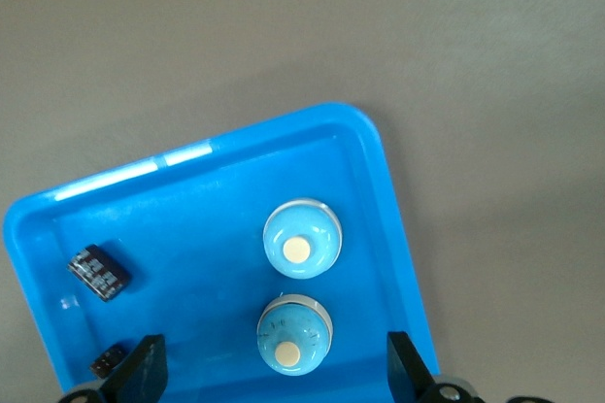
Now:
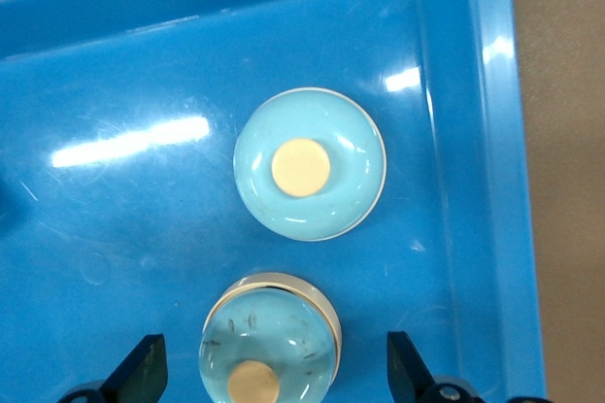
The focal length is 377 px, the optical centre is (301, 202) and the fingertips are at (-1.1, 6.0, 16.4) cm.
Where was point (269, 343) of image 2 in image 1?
[293, 332]
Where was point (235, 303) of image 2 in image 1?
[273, 313]
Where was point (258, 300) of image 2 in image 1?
[285, 311]
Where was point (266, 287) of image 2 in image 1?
[288, 303]
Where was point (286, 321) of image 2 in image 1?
[300, 320]
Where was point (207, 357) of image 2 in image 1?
[262, 343]
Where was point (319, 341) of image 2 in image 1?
[317, 328]
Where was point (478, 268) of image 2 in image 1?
[391, 282]
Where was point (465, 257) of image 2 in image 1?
[385, 276]
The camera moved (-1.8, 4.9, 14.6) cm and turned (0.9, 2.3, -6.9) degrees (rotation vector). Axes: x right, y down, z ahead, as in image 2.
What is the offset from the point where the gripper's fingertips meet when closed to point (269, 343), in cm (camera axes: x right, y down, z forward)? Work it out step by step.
Match in image 1: (293, 332)
Lens distortion: small
Corrected for the turn = (293, 332) rotated by (-0.9, -2.3, 6.9) degrees = (262, 336)
Parallax in x = 262 - 269 = -7 px, too small to triangulate
Depth ≈ 14.3 cm
Right of the camera = (x - centre x) · depth / focal length = (269 - 301) · 14.3 / 377 = -1.2 cm
Down from the camera = (y - centre y) · depth / focal length = (343 - 202) · 14.3 / 377 = 5.3 cm
Offset = (right, down, depth) - fingertips = (-1.2, 5.3, 14.3) - (-1.1, 6.0, 16.4) = (-0.1, -0.7, -2.1) cm
Between the fingers? yes
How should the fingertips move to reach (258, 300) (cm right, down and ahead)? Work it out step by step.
Match in image 1: (285, 311)
Lens distortion: small
Corrected for the turn = (285, 311) rotated by (-0.9, -2.3, 6.9) degrees = (256, 314)
Parallax in y = 314 - 300 = 14 px
Pixels from centre = 314 - 202 = 112 px
Depth = (focal length · move down - pixels from centre · move ahead) / parallax = (377 · 4.9 - 112 · 14.6) / 14 = (1847.3 - 1635.2) / 14 = 212.1 / 14 = 15.2 cm
Right of the camera = (x - centre x) · depth / focal length = (258 - 301) · 15.2 / 377 = -1.7 cm
Down from the camera = (y - centre y) · depth / focal length = (300 - 202) · 15.2 / 377 = 4.0 cm
Offset = (right, down, depth) - fingertips = (-1.7, 4.0, 15.2) - (-1.1, 6.0, 16.4) = (-0.6, -2.0, -1.2) cm
Between the fingers? no
